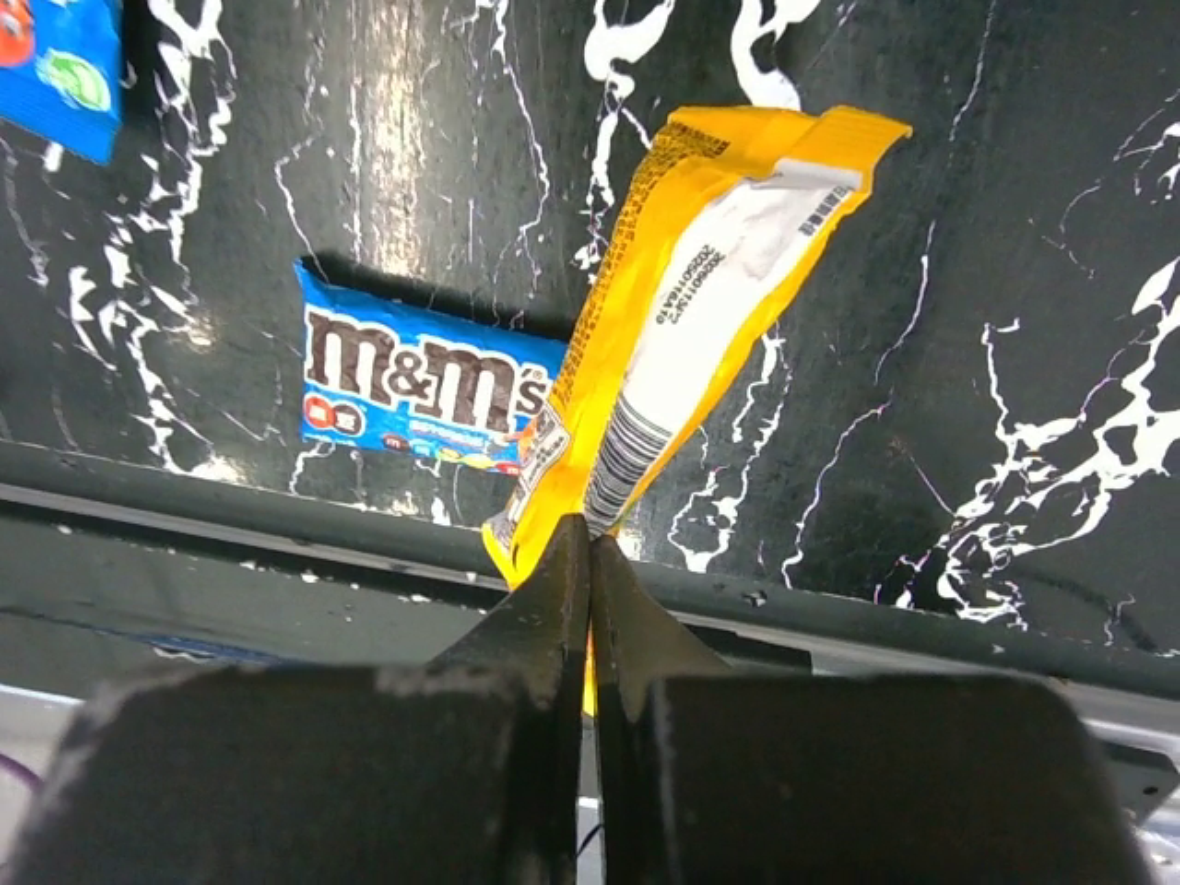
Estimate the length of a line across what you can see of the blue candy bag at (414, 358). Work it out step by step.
True span: about 5.1 cm
Endpoints: (387, 449), (430, 309)
Span in the image = sqrt((430 - 387)^2 + (449 - 309)^2) = 146 px
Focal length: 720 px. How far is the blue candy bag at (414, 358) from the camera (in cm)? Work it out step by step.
Distance from the camera = focal length * true span / span in the image = 720 * 5.1 / 146 = 25.2 cm
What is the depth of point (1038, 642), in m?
0.30
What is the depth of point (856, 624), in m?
0.30
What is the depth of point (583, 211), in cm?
22.2
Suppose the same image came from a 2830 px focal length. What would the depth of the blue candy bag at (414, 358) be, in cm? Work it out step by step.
Distance from the camera = focal length * true span / span in the image = 2830 * 5.1 / 146 = 98.9 cm
